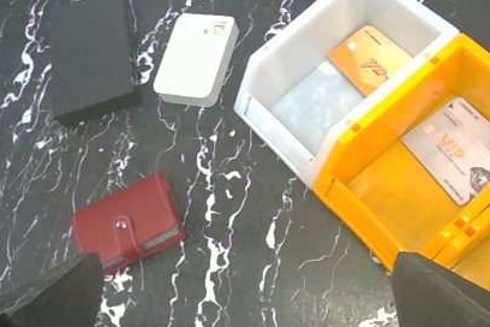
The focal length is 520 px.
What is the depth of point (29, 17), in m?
0.69
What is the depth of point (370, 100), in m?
0.44
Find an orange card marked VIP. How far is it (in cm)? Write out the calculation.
Pixel: (366, 58)
Edges: (348, 78), (387, 39)
Span in the image = sqrt((387 - 348)^2 + (78 - 39)^2) = 55 px
True span ≈ 5.7 cm
Depth = focal length * true span / span in the image = 520 * 5.7 / 55 = 53.9 cm
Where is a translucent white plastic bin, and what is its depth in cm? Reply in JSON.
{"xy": [363, 1], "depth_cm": 51.9}
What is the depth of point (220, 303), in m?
0.50
